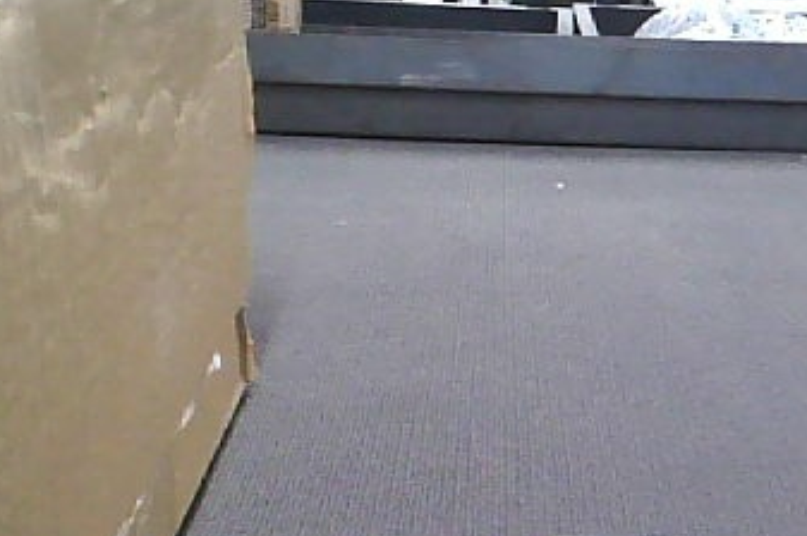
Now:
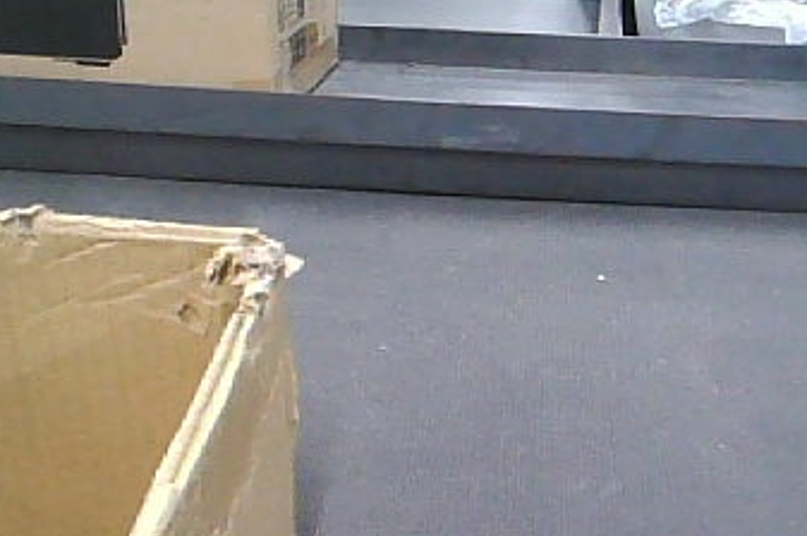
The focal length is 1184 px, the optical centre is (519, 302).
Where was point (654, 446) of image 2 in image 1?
[616, 286]
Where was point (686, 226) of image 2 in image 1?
[642, 159]
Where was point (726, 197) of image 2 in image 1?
[681, 136]
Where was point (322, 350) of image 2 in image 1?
[280, 228]
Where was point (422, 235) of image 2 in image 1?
[382, 161]
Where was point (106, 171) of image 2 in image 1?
hidden
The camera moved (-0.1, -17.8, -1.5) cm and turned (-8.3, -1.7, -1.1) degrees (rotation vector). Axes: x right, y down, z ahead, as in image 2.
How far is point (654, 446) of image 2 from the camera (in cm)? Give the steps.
Match in image 1: (616, 286)
Lens distortion: small
Corrected for the turn = (616, 286) rotated by (8.3, 1.7, 1.1) degrees = (655, 115)
Shift in y = 115 − 446 = -331 px
Pixels from centre = 115 − 302 = -187 px
Depth = (focal length × move down − pixels from centre × move ahead) ÷ shift = (1184 × (-17.8) − (-187) × (-1.5)) ÷ (-331) = (-21075.2 − 280.5) ÷ (-331) = -21355.7 ÷ (-331) = 64.5 cm
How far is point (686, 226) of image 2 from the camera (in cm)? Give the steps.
Match in image 1: (642, 159)
Lens distortion: small
Corrected for the turn = (642, 159) rotated by (8.3, 1.7, 1.1) degrees = (686, -17)
Shift in y = -17 − 226 = -243 px
Pixels from centre = -17 − 302 = -319 px
Depth = (focal length × move down − pixels from centre × move ahead) ÷ shift = (1184 × (-17.8) − (-319) × (-1.5)) ÷ (-243) = (-21075.2 − 478.5) ÷ (-243) = -21553.7 ÷ (-243) = 88.7 cm
